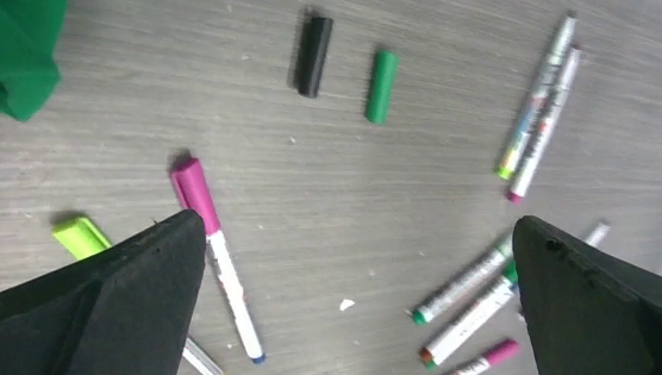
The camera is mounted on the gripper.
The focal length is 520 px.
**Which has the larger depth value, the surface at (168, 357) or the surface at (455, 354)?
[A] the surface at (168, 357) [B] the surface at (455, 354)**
B

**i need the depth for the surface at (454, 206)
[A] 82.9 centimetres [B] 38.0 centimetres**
B

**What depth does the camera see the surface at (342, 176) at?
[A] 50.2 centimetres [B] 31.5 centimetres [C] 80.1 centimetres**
B

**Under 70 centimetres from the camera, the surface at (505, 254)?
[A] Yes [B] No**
A

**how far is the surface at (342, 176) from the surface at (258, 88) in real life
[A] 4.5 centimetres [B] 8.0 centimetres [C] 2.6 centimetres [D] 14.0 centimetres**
B

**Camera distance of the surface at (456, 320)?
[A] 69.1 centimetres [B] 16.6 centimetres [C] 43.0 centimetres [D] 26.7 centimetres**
C

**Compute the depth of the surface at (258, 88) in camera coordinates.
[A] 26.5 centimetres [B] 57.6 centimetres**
A

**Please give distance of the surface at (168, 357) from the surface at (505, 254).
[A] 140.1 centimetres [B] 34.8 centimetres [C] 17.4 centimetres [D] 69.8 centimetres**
B

